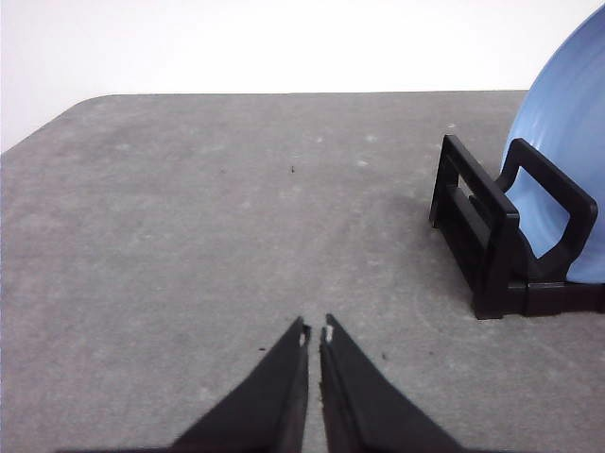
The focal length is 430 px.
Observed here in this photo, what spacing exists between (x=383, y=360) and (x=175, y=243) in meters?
0.197

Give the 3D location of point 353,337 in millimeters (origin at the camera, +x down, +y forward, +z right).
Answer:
(70, 267, 24)

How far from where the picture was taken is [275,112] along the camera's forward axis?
0.627 meters

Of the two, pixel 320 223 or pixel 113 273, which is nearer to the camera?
pixel 113 273

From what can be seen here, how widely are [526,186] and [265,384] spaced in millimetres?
316

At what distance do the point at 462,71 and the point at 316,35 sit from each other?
0.238 m

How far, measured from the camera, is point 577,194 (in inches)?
10.06

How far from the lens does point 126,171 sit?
1.547 ft

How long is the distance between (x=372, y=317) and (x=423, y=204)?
0.521 feet

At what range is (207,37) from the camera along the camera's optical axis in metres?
0.664

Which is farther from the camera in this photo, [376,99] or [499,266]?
[376,99]

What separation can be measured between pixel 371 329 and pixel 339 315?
24 mm

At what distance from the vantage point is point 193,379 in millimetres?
244

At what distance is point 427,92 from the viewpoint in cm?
68.8

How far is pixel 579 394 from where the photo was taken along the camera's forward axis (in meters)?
0.232

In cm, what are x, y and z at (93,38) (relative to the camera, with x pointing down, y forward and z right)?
(-29.0, 66.5, -34.1)

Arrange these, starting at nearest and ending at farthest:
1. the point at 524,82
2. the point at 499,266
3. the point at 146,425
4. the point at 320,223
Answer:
1. the point at 146,425
2. the point at 499,266
3. the point at 320,223
4. the point at 524,82

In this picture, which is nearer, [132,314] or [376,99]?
[132,314]

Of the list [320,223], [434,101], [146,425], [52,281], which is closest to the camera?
[146,425]

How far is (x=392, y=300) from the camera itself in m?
0.295

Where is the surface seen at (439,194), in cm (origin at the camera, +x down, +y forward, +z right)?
(-2.6, 35.7, 10.4)

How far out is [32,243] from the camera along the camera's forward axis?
1.181ft

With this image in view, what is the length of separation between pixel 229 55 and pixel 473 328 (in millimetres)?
574
